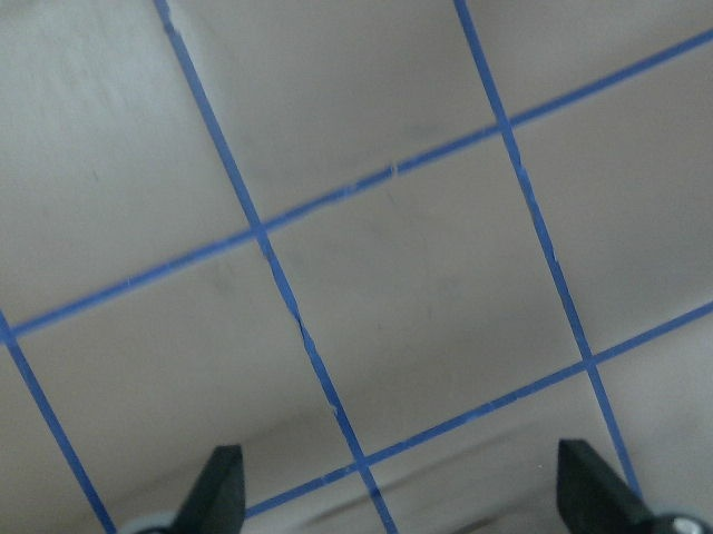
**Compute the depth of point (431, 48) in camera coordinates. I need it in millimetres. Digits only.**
456

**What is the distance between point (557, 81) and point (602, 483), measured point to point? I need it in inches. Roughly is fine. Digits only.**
17

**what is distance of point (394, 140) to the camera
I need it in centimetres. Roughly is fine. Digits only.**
46

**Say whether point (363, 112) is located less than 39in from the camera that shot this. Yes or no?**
yes

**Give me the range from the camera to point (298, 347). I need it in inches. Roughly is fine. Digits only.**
19

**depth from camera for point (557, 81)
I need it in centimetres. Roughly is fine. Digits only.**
47

